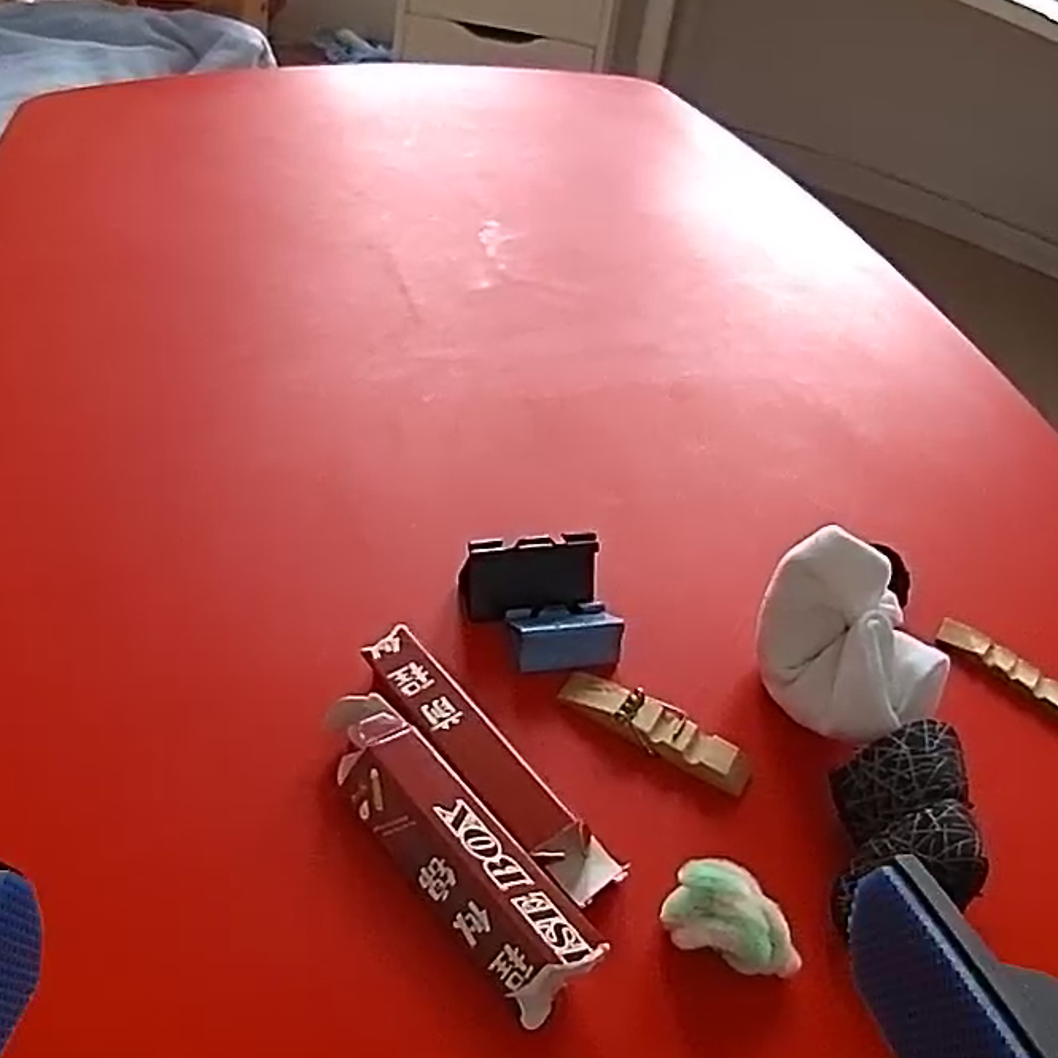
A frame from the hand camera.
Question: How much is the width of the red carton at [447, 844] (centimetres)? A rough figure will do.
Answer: Approx. 3 centimeters.

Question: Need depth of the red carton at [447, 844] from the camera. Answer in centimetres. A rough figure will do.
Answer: Approx. 23 centimeters.

